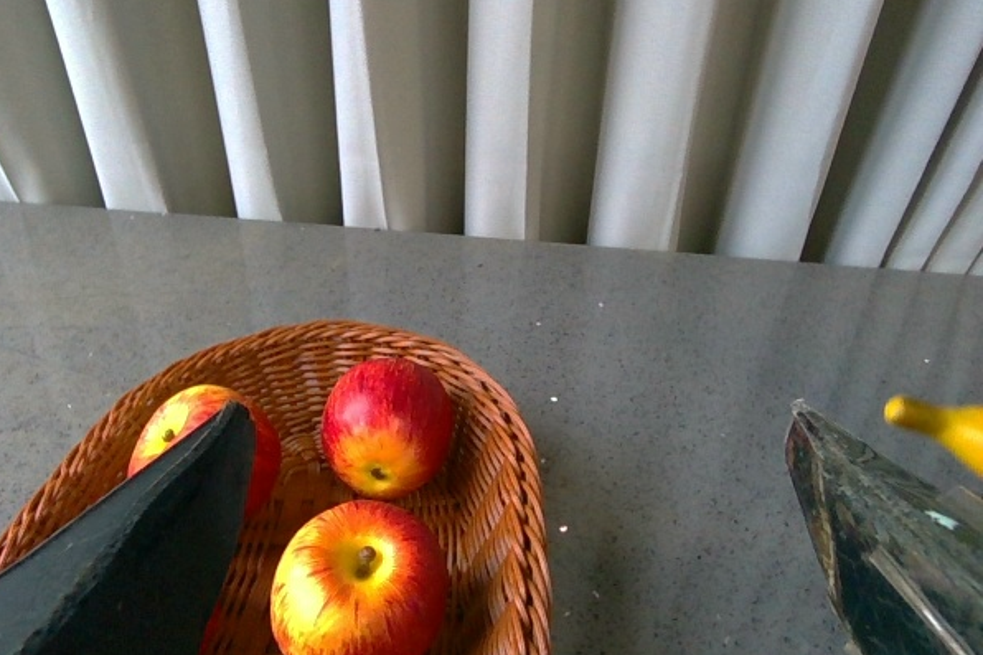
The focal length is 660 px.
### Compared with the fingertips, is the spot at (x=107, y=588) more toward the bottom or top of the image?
bottom

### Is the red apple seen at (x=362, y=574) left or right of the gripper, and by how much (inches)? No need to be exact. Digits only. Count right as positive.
-2

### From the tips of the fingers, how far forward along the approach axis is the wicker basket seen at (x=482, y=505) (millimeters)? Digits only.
159

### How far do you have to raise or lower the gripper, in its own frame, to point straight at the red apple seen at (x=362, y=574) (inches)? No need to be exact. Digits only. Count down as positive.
6

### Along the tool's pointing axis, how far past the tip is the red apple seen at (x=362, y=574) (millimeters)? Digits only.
89

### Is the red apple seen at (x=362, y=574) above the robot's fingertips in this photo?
no

